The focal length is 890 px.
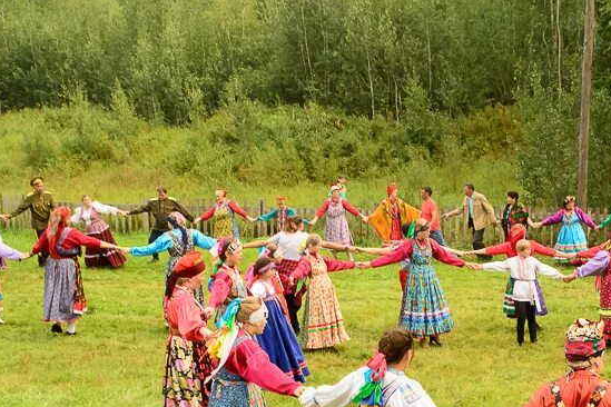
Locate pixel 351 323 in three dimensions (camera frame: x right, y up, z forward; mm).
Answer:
(750, -1966, 14586)

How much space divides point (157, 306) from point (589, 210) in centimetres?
1253

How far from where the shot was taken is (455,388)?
412 inches

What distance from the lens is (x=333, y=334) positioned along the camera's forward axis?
12.7m

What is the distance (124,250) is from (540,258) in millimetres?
11336

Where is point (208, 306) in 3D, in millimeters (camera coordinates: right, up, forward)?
(-955, -1038, 9081)

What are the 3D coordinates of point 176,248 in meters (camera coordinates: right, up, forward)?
(-1.84, -0.67, 13.26)

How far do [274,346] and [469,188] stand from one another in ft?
37.9

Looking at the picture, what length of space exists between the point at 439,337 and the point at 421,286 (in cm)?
110

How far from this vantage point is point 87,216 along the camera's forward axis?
19906 mm

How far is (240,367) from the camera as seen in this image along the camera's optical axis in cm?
664

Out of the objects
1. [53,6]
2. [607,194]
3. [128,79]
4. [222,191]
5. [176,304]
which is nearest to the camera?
[176,304]

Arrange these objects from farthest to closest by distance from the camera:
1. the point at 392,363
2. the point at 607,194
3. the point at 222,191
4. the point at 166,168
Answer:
the point at 166,168 → the point at 607,194 → the point at 222,191 → the point at 392,363

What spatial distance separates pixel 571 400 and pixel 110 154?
114 feet

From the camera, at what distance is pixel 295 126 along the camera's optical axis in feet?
123

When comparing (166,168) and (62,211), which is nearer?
(62,211)

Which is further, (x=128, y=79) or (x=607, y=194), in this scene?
(x=128, y=79)

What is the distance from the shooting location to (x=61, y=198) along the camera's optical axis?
33.7 m

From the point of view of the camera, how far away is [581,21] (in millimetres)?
30033

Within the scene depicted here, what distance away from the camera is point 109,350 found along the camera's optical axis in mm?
12985

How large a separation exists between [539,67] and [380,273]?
1562 centimetres

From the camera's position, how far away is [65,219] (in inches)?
522

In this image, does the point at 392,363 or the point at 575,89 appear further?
the point at 575,89
